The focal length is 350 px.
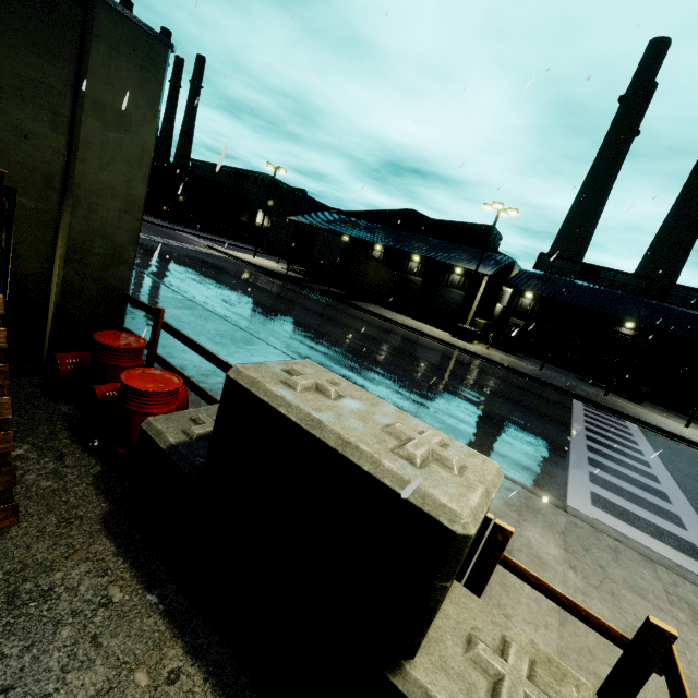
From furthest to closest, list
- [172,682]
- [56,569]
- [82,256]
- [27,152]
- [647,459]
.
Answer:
[647,459]
[82,256]
[27,152]
[56,569]
[172,682]

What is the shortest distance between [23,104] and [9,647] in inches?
220

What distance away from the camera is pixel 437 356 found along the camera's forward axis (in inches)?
717

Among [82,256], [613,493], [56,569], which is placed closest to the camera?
[56,569]

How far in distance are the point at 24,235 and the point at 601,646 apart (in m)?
8.39

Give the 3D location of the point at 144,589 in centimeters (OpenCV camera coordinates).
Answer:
(-167, 196, 284)

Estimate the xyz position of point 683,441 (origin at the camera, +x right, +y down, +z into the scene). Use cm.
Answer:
(1603, 442, 1673)

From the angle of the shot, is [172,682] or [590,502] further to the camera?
[590,502]

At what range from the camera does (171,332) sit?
5203mm

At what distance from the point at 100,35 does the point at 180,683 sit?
683 cm

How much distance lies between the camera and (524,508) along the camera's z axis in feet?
18.6

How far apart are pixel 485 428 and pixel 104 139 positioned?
10.1 metres

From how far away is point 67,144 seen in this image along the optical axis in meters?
4.69

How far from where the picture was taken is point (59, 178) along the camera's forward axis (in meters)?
4.76

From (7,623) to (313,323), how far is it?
46.1ft

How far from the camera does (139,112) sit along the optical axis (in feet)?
16.4

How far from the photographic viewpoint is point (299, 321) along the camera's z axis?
1555 centimetres

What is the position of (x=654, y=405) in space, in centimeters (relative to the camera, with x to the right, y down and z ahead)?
(2389, 439, 2725)

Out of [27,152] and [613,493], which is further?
[613,493]

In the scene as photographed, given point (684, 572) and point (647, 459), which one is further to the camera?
point (647, 459)

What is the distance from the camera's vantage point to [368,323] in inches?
843

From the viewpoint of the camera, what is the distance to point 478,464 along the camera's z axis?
2.35m

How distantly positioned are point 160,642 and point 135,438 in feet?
6.51
